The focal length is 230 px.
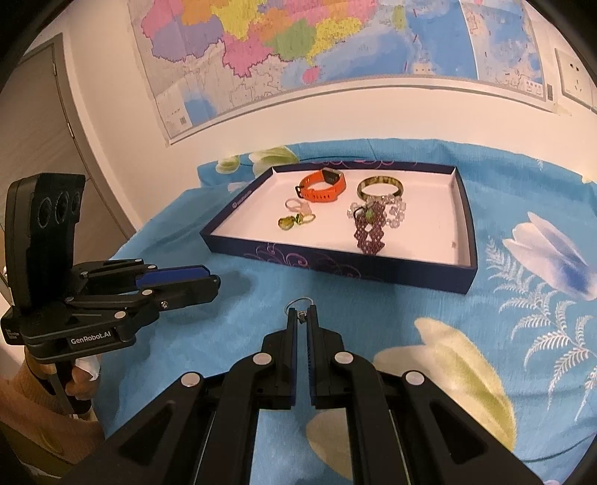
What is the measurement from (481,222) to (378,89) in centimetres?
25.5

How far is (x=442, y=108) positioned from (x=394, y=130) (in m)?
0.096

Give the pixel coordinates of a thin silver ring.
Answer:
(298, 300)

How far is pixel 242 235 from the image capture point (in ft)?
0.961

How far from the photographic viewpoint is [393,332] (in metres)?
0.149

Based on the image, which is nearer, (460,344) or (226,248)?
(460,344)

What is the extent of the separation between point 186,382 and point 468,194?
0.333 m

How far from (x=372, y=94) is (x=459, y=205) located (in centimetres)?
22.9

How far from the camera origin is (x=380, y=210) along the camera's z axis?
0.758 feet

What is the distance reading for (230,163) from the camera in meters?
0.500

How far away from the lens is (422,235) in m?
0.208

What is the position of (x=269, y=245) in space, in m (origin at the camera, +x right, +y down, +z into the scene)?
(-0.029, -0.012, 0.217)

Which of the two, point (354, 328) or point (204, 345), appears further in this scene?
point (204, 345)

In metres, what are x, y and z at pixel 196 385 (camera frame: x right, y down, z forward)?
(-0.034, 0.042, 0.062)

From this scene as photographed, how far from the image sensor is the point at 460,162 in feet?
0.884

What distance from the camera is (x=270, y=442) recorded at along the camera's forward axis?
111 millimetres

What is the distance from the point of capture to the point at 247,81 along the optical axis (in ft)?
1.146

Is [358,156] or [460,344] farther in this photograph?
[358,156]
